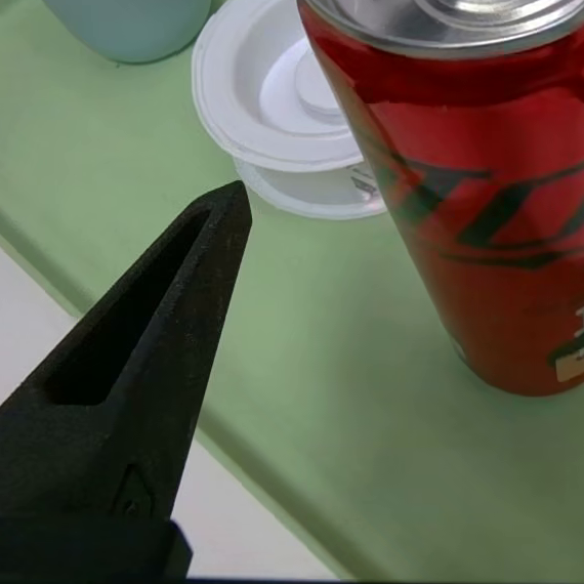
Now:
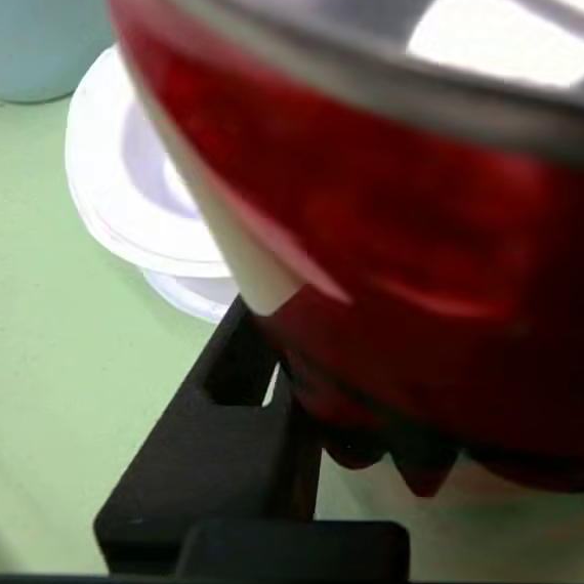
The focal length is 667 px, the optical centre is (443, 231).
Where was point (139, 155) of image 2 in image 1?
[245, 88]
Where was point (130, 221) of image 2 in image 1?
[248, 137]
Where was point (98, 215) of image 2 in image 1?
[224, 134]
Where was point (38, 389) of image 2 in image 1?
hidden
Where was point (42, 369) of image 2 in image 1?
hidden
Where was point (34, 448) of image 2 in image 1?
hidden
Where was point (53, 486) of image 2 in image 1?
hidden
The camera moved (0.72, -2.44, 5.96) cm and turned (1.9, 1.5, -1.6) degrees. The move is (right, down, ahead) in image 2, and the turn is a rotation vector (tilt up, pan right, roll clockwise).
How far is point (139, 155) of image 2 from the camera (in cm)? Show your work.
Match in image 1: (245, 88)
Lens distortion: small
Without the rotation = (245, 88) rotated by (-1.9, -1.5, 1.6) degrees = (231, 104)
Shift in x = 231 - 139 = 92 px
Pixels from centre = 231 - 443 = -212 px
Depth = (focal length * move right - pixels from centre * move ahead) / shift = (667 * 0.72 - (-212) * 5.96) / 92 = (480.24 - (-1263.52)) / 92 = 1743.76 / 92 = 19.0 cm
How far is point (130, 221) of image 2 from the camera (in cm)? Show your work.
Match in image 1: (248, 137)
Lens distortion: small
Without the rotation = (248, 137) rotated by (-1.9, -1.5, 1.6) degrees = (232, 153)
Shift in x = 232 - 130 = 102 px
Pixels from centre = 232 - 443 = -211 px
Depth = (focal length * move right - pixels from centre * move ahead) / shift = (667 * 0.72 - (-211) * 5.96) / 102 = (480.24 - (-1257.56)) / 102 = 1737.8 / 102 = 17.0 cm
